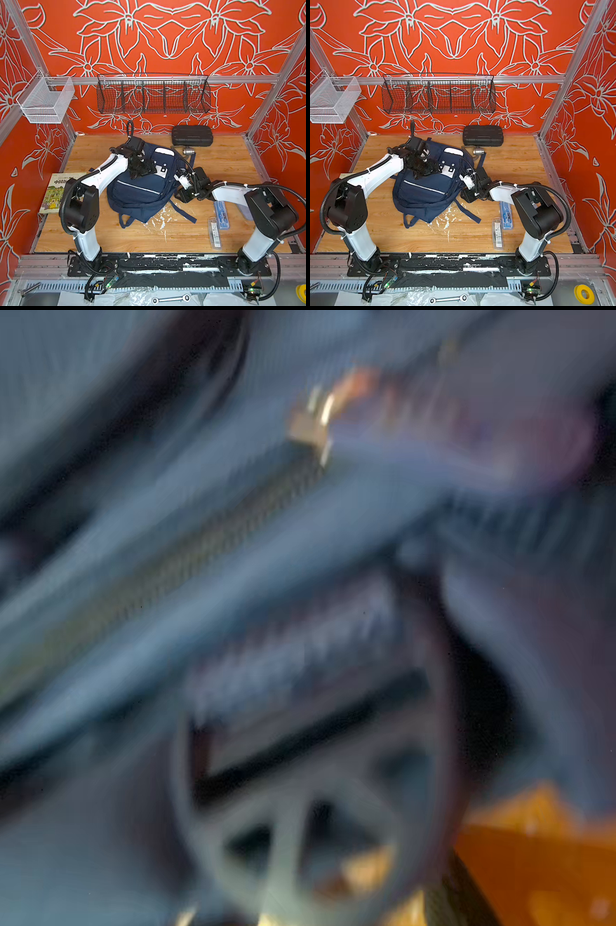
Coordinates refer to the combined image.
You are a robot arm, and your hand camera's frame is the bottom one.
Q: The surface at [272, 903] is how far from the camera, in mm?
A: Around 68 mm.
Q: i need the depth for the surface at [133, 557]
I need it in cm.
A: Around 7.4 cm.
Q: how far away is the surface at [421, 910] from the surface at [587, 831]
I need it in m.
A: Around 0.037 m.
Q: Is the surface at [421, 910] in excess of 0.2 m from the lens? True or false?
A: False.
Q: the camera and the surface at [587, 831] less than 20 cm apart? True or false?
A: True.
